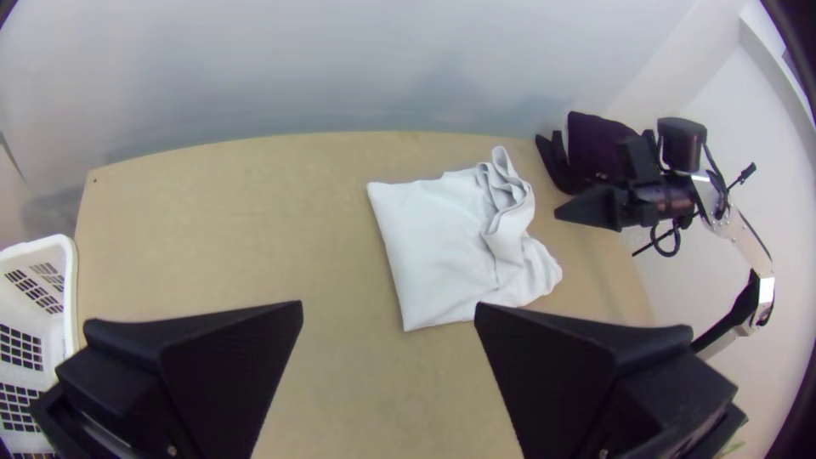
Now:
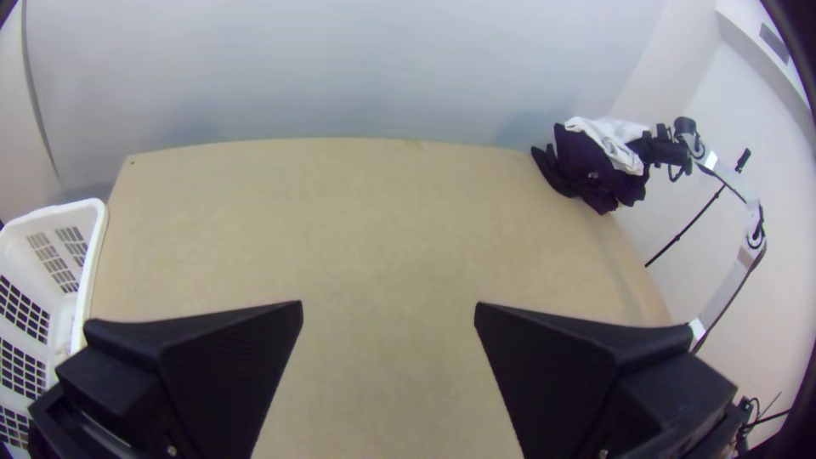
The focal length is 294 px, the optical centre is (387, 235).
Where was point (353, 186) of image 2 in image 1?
[342, 200]
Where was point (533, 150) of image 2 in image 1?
[537, 138]
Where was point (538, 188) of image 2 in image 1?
[541, 185]
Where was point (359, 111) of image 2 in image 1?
[347, 92]
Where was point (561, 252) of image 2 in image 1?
[560, 264]
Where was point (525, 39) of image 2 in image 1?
[543, 19]
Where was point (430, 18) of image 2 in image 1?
out of view
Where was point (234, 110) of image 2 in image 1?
[202, 99]
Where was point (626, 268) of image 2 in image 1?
[620, 274]
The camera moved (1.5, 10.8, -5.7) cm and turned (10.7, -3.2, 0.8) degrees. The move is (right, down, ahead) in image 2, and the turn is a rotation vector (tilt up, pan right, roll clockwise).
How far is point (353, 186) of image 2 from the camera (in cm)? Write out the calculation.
Same point in image 1: (342, 200)
Lens distortion: small
Without the rotation = (342, 200) rotated by (-10.7, 3.2, -0.8) degrees = (359, 256)
Parallax in y = 256 - 186 = 70 px
Pixels from centre = 256 - 235 = 21 px
Depth = (focal length * move down - pixels from centre * move ahead) / parallax = (294 * 10.8 - 21 * (-5.7)) / 70 = (3175.2 - (-119.7)) / 70 = 3294.9 / 70 = 47.1 cm
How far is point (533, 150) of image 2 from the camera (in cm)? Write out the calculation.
Same point in image 1: (537, 138)
Lens distortion: too large to triangulate
Depth: about 75.2 cm
